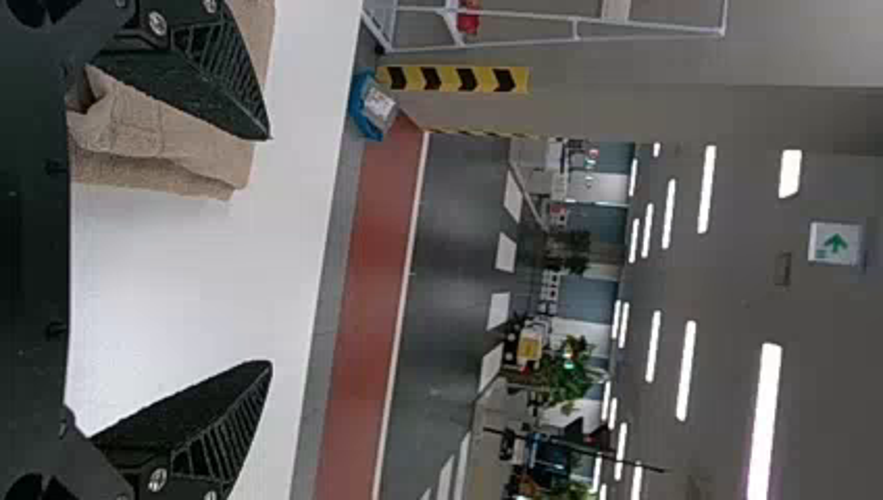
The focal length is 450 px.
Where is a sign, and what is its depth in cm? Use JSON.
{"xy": [838, 244], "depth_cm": 258.9}
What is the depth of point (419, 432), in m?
4.10
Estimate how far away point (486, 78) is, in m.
2.26
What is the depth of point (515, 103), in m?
2.44
